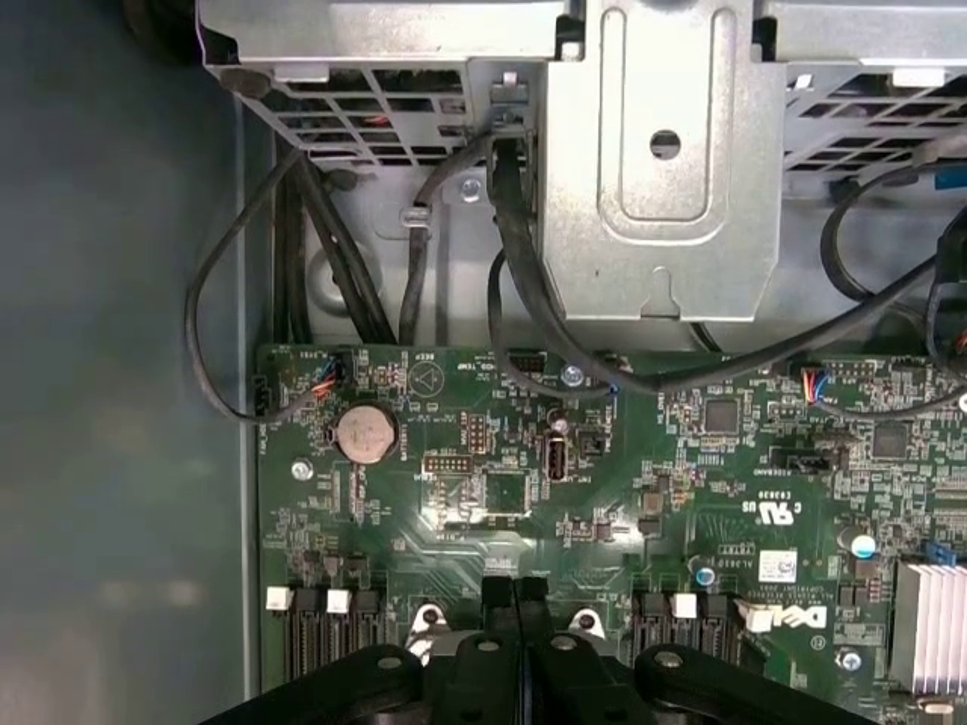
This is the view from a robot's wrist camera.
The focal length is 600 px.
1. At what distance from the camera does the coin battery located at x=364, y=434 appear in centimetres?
about 20.5 cm
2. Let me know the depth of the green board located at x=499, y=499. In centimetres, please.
about 21.1 cm
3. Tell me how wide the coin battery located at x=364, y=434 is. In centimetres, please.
about 2.1 cm
